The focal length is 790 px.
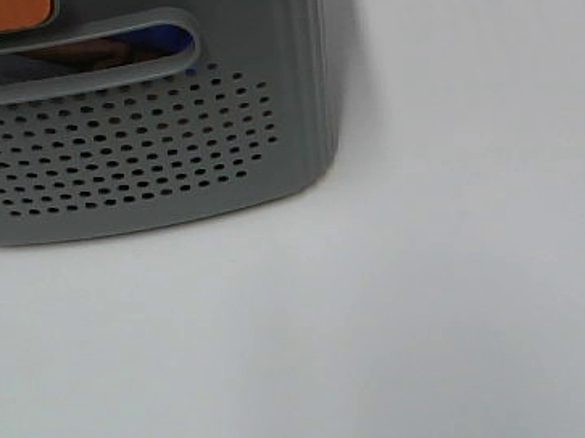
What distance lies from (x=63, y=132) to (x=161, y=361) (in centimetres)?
12.5

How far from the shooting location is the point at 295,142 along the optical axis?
0.42 m

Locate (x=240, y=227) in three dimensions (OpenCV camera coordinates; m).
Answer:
(-0.029, 0.005, 0.455)

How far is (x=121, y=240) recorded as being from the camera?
1.509ft

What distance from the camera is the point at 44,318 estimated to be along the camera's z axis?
0.43 m

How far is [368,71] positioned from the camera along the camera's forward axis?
1.707ft

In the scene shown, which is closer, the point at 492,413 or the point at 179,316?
the point at 492,413

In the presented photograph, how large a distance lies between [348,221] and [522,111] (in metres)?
0.13

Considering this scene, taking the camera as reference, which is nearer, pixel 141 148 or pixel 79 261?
pixel 141 148

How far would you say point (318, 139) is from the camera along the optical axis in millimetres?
435

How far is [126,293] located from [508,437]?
209mm

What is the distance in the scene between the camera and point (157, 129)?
0.39 metres

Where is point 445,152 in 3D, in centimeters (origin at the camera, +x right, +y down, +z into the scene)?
(9.1, -4.0, 47.0)

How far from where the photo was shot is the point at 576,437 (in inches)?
14.26

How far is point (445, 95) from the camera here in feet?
1.63

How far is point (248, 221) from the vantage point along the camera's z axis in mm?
458

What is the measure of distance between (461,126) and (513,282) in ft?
0.37

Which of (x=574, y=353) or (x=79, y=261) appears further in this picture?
(x=79, y=261)

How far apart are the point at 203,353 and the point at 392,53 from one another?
0.792 feet

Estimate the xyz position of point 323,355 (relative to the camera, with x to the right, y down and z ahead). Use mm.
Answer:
(15, 68, 402)

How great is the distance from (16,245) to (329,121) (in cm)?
19.0
